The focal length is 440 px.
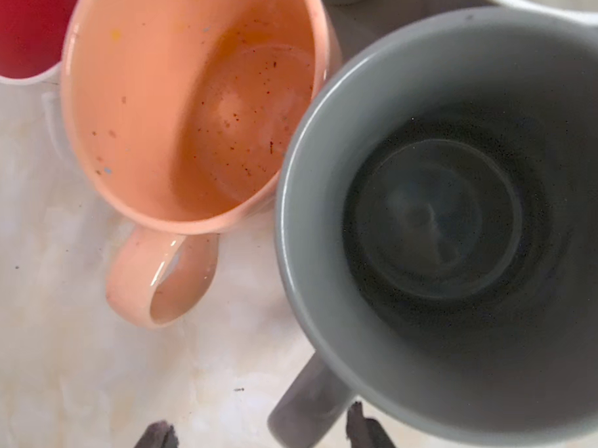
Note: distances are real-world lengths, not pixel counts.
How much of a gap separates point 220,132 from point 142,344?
11.6cm

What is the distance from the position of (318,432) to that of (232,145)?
0.131 metres

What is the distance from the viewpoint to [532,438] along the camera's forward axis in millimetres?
88

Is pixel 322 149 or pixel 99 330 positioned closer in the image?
pixel 322 149

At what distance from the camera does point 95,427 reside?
0.243m

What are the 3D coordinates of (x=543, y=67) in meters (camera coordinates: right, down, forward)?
(0.051, -0.031, 0.096)

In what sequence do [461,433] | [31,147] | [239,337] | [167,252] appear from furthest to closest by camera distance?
[31,147]
[239,337]
[167,252]
[461,433]

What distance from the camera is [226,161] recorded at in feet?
0.682

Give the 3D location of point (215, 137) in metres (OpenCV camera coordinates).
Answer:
(-0.041, -0.040, 0.208)

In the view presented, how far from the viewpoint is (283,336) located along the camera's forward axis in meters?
0.217

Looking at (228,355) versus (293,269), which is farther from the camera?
(228,355)

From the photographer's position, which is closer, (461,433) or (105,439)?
(461,433)

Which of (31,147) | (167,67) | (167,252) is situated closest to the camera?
(167,252)

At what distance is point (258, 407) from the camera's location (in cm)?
22.1

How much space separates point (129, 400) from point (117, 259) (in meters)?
0.130

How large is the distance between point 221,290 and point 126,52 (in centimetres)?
11.8

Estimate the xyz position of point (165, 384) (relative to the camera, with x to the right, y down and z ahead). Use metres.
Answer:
(-0.072, 0.079, 0.233)

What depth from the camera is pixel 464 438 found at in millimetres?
90

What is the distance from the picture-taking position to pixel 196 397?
22.9cm

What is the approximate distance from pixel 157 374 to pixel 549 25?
22.2 centimetres

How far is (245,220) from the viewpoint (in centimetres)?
12.4

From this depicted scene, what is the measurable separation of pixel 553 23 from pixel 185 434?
0.227 m

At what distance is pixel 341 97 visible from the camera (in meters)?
0.098
